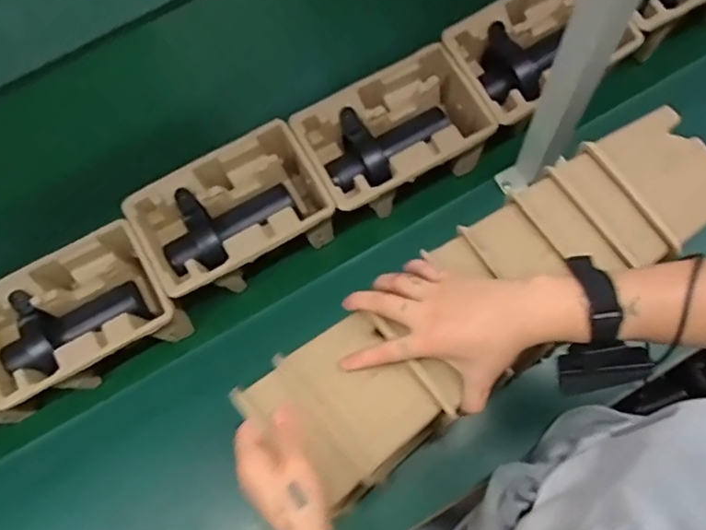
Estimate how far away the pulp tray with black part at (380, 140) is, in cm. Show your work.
Edges: (323, 181), (479, 97)
Real span ≈ 23.8 cm
Span in the image = √((479 − 323)² + (181 − 97)²) = 177 px
Focal length ≈ 540 px
Distance = focal length × real span ÷ span in the image = 540 × 23.8 ÷ 177 = 72.6 cm
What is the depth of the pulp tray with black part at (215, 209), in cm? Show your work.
Edges: (151, 262), (317, 171)
Real span ≈ 24.8 cm
Span in the image = √((317 − 151)² + (262 − 171)²) = 189 px
Distance = focal length × real span ÷ span in the image = 540 × 24.8 ÷ 189 = 70.9 cm
